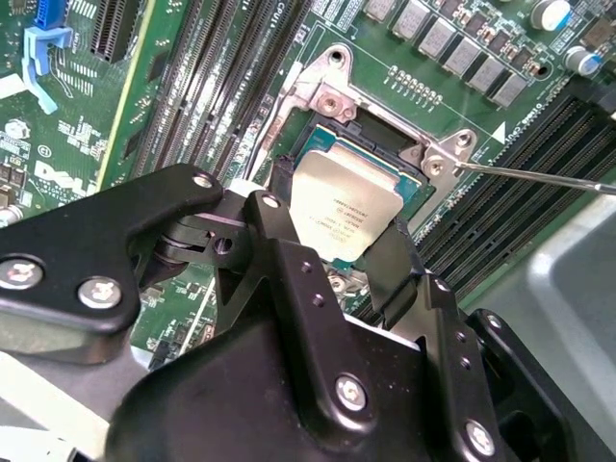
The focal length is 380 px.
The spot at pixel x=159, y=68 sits 12 cm from the camera.
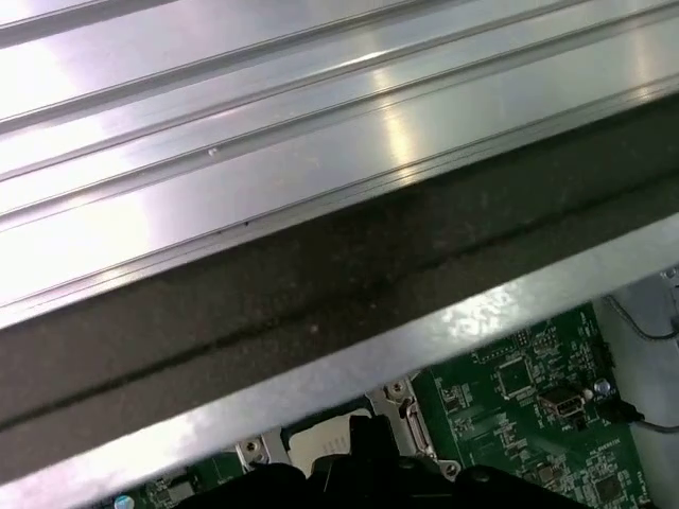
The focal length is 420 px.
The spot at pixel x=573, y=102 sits 22 cm from the camera.
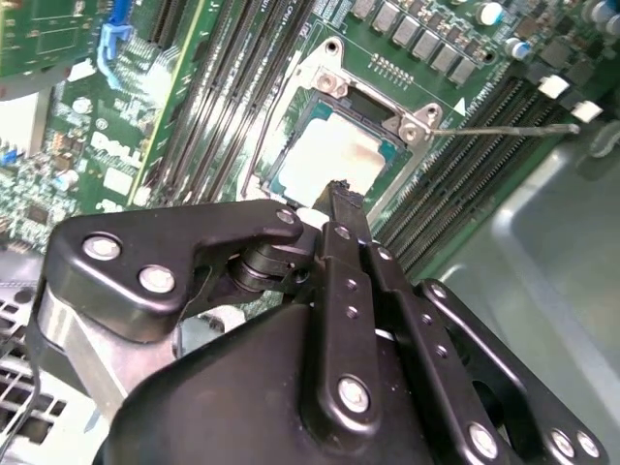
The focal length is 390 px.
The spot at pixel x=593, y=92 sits 17 cm from the camera.
